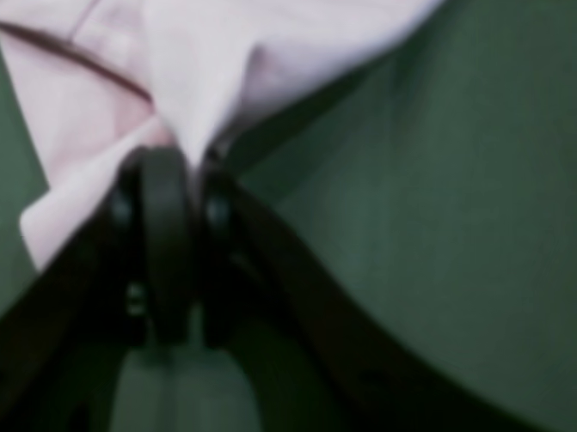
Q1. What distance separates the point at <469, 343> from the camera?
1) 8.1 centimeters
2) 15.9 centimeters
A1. 2) 15.9 centimeters

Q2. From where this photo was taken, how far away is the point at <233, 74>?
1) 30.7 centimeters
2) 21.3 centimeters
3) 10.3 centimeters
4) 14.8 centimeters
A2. 3) 10.3 centimeters

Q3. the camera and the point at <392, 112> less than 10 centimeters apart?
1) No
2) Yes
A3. 1) No

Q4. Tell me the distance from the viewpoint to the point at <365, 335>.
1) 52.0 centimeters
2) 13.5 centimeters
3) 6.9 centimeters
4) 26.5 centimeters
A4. 3) 6.9 centimeters

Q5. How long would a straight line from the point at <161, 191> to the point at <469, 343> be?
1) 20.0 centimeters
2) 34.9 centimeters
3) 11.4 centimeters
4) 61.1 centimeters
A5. 3) 11.4 centimeters

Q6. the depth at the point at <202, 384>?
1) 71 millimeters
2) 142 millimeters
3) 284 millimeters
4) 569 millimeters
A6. 2) 142 millimeters

